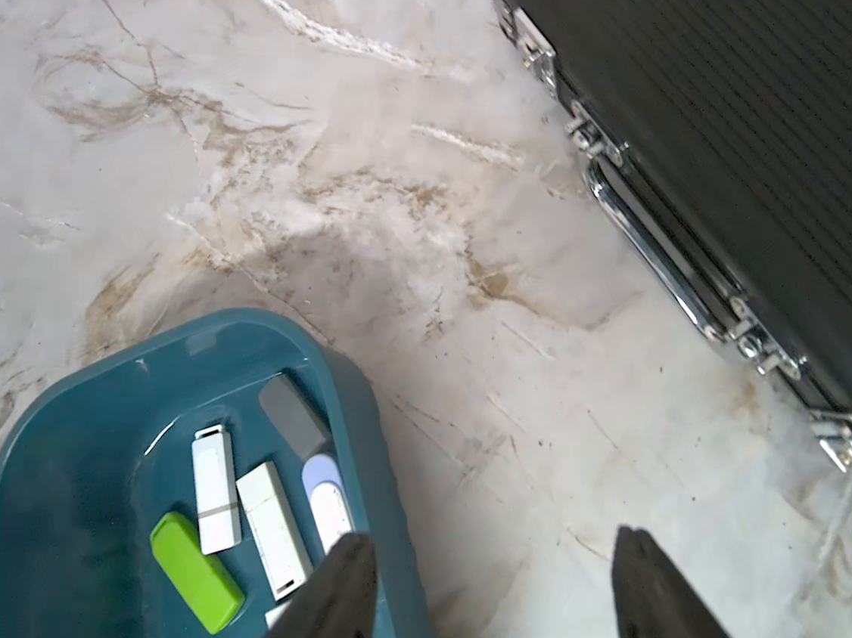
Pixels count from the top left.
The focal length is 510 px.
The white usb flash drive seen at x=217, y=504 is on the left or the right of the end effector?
Left.
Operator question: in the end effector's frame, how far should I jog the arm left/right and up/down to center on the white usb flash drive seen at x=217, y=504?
0.139 m left, then 0.121 m down.
